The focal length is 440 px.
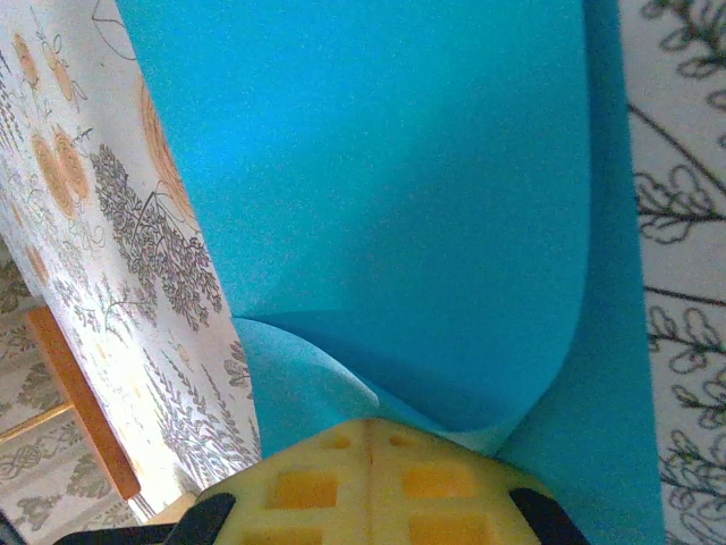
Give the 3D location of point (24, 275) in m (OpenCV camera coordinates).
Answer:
(-0.363, 0.003, 0.464)

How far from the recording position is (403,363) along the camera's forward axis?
78mm

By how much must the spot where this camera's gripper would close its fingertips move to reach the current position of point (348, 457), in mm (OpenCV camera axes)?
(-4, -5, -20)

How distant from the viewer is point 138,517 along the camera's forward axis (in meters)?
0.560

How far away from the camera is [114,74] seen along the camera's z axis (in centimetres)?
11.7

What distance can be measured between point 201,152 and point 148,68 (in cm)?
2.5

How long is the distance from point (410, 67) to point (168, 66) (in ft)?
0.219

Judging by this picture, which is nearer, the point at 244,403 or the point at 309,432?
the point at 309,432

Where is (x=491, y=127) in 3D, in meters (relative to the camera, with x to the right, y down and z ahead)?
(0.014, -0.017, 0.051)

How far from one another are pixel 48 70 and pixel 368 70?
6.05 inches

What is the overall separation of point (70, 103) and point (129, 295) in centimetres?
8.0

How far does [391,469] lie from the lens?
0.069 m

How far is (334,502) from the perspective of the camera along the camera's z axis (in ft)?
0.232

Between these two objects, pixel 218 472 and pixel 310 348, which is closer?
pixel 310 348

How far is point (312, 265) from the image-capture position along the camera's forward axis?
86mm

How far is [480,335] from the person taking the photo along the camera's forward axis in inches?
2.50

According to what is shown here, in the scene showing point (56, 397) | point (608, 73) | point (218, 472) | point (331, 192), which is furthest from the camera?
point (56, 397)

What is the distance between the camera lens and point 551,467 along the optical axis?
0.064 metres

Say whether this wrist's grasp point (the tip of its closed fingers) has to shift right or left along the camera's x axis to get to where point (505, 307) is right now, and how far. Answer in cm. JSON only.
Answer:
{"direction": "right", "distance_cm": 1.7}

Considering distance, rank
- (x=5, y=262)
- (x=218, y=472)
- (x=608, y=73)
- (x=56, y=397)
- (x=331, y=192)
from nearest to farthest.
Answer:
(x=608, y=73), (x=331, y=192), (x=218, y=472), (x=5, y=262), (x=56, y=397)

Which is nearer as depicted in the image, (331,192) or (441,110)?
(441,110)

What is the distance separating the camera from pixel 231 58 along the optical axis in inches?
3.14

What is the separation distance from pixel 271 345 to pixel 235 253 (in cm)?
2.4

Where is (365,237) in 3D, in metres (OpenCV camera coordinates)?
(0.000, -0.006, 0.073)

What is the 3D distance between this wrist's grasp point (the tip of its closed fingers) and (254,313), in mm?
43

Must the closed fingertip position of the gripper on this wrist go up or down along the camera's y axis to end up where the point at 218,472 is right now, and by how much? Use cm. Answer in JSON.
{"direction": "down", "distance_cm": 5.7}

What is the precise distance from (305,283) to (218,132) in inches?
1.44
